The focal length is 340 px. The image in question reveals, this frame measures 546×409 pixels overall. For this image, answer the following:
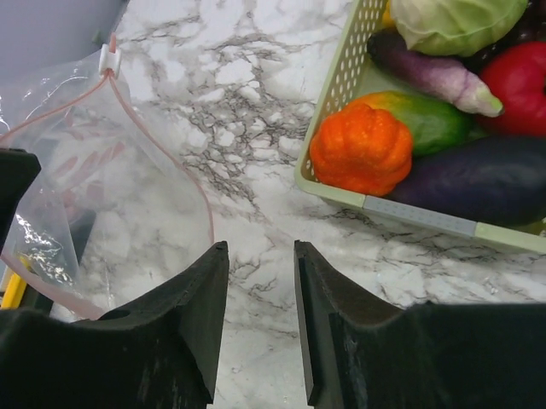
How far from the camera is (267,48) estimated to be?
44.4 centimetres

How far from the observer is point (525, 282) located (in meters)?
0.285

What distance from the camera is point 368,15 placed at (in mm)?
349

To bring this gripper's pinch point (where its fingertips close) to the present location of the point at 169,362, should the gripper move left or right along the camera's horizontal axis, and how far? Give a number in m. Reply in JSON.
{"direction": "left", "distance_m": 0.016}

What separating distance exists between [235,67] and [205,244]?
0.795 feet

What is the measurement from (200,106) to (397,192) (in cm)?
29.6

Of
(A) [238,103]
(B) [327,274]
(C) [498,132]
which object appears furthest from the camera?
(A) [238,103]

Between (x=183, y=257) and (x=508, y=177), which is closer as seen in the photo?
(x=508, y=177)

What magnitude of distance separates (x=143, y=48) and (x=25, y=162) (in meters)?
0.415

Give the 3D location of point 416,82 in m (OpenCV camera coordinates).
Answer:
(0.133, -0.118, 0.314)

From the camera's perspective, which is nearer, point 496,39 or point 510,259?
point 496,39

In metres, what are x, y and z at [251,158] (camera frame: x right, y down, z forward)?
(-0.030, -0.058, 0.407)

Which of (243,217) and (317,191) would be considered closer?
(317,191)

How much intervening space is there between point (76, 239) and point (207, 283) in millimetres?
443

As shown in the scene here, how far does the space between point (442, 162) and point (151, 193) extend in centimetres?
34.7

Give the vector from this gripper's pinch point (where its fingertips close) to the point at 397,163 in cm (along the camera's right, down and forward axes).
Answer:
(9.8, -5.3, 10.3)

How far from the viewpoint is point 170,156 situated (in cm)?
44.6

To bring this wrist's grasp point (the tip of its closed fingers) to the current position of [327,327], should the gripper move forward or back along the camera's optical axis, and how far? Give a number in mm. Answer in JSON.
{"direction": "back", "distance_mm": 85}

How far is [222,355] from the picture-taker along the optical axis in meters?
0.354

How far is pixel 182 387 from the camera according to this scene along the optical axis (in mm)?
79

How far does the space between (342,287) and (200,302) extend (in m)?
0.040

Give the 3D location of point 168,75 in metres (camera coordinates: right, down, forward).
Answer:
(-0.158, -0.195, 0.491)

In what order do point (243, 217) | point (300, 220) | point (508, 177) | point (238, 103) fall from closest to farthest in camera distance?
point (508, 177) < point (300, 220) < point (243, 217) < point (238, 103)

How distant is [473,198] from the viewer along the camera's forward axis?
0.833 feet

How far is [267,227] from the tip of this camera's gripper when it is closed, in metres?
0.227

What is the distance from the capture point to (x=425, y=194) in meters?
0.272

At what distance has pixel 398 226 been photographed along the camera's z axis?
0.331 meters
